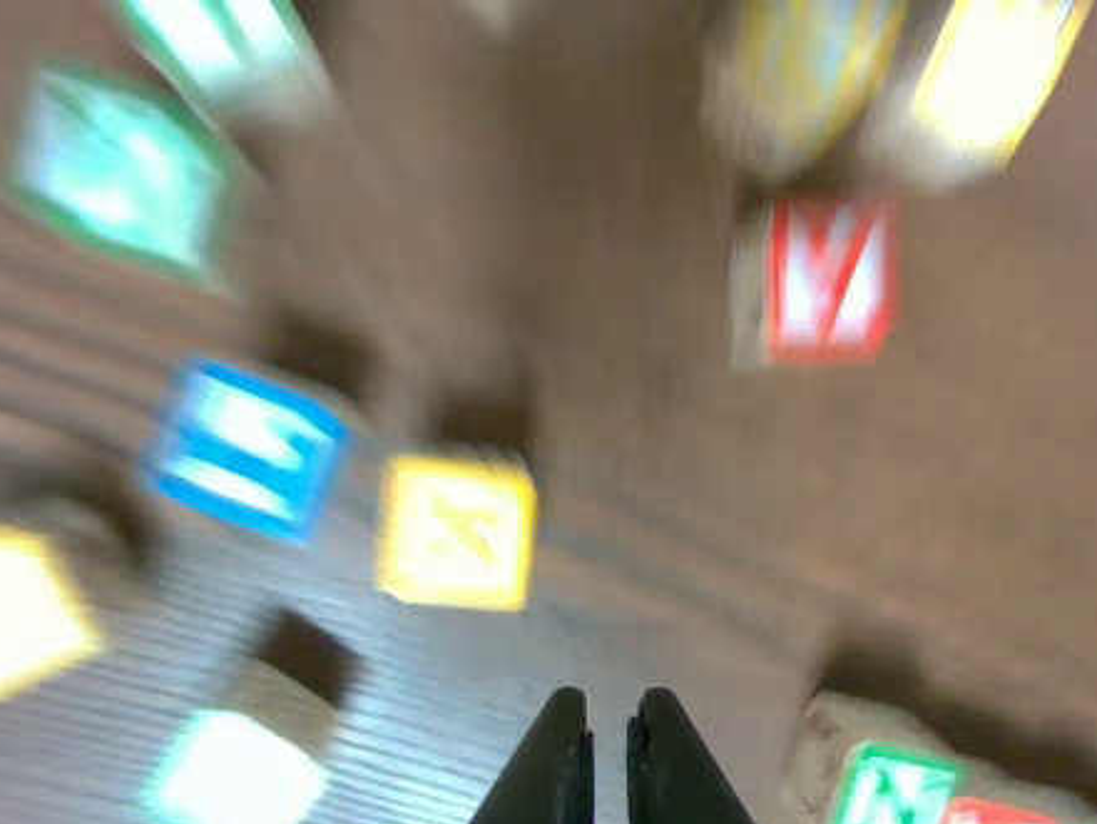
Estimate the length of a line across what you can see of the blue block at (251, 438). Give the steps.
True span: about 3.1 cm
Opposite edges: (222, 518), (273, 383)
Span in pixels = sqrt((273 - 222)^2 + (518 - 383)^2) = 144 px
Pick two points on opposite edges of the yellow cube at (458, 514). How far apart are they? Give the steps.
True span: about 3.3 cm
Opposite edges: (450, 606), (463, 460)
Span in pixels = sqrt((463 - 450)^2 + (606 - 460)^2) = 147 px
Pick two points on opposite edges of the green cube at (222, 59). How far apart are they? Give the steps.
True span: about 3.4 cm
Opposite edges: (152, 59), (319, 59)
Span in pixels = 319 - 152 = 167 px
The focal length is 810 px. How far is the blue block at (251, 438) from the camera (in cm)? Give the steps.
Depth = focal length * true span / span in pixels = 810 * 3.1 / 144 = 17.4 cm
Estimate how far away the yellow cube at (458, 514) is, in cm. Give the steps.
Depth = focal length * true span / span in pixels = 810 * 3.3 / 147 = 18.2 cm
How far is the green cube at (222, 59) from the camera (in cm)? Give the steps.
Depth = focal length * true span / span in pixels = 810 * 3.4 / 167 = 16.5 cm
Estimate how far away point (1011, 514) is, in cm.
23.4
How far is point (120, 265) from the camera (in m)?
0.19
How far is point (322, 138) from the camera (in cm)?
19.8
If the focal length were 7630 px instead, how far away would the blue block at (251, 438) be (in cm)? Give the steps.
Depth = focal length * true span / span in pixels = 7630 * 3.1 / 144 = 164.3 cm
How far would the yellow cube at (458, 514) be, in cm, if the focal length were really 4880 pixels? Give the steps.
Depth = focal length * true span / span in pixels = 4880 * 3.3 / 147 = 109.6 cm
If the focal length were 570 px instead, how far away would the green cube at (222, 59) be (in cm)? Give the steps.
Depth = focal length * true span / span in pixels = 570 * 3.4 / 167 = 11.6 cm
